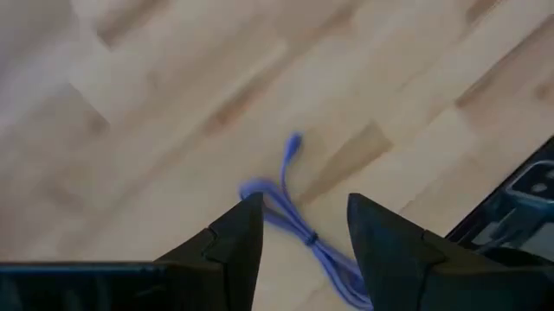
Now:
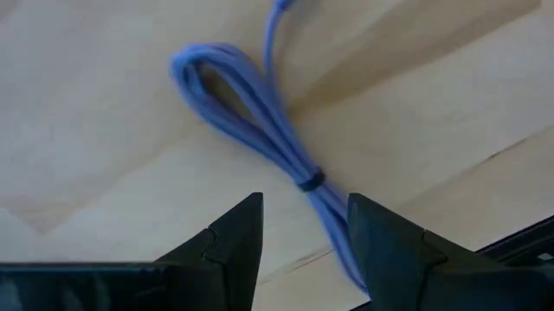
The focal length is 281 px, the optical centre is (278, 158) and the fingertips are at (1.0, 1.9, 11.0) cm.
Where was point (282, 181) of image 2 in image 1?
[295, 242]
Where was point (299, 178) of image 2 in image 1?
[305, 238]
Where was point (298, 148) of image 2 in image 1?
[301, 220]
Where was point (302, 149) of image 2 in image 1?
[303, 221]
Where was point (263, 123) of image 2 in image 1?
[282, 210]
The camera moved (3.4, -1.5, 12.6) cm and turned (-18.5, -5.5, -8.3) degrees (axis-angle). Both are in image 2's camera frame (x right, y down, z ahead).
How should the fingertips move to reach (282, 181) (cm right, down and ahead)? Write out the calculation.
In image 1: (295, 242)
Lens distortion: small
Corrected for the turn = (295, 242) rotated by (18.5, 5.5, 8.3) degrees = (316, 153)
Disparity in x = 316 − 282 = 34 px
Pixels from centre = 316 − 278 = 38 px
Depth = (focal length × move right − pixels from centre × move ahead) ÷ disparity = (281 × 3.4 − 38 × 12.6) ÷ 34 = (955.4 − 478.8) ÷ 34 = 476.6 ÷ 34 = 14.0 cm
Right of the camera = (x − centre x) × depth ÷ focal length = (282 − 278) × 14.0 ÷ 281 = 0.2 cm
Down from the camera = (y − centre y) × depth ÷ focal length = (181 − 158) × 14.0 ÷ 281 = 1.1 cm
From the fingertips = (right, down, depth) − fingertips = (0.2, 1.1, 14.0) − (1.0, 1.9, 11.0) = (-0.8, -0.8, 3.0) cm
Between the fingers? no
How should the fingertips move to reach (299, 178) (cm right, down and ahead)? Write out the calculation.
In image 1: (305, 238)
Lens distortion: small
Corrected for the turn = (305, 238) rotated by (18.5, 5.5, 8.3) degrees = (326, 151)
Disparity in x = 326 − 299 = 27 px
Pixels from centre = 326 − 278 = 48 px
Depth = (focal length × move right − pixels from centre × move ahead) ÷ disparity = (281 × 3.4 − 48 × 12.6) ÷ 27 = (955.4 − 604.8) ÷ 27 = 350.6 ÷ 27 = 13.0 cm
Right of the camera = (x − centre x) × depth ÷ focal length = (299 − 278) × 13.0 ÷ 281 = 1.0 cm
Down from the camera = (y − centre y) × depth ÷ focal length = (178 − 158) × 13.0 ÷ 281 = 0.9 cm
From the fingertips = (right, down, depth) − fingertips = (1.0, 0.9, 13.0) − (1.0, 1.9, 11.0) = (0.0, -1.0, 2.0) cm
Between the fingers? no
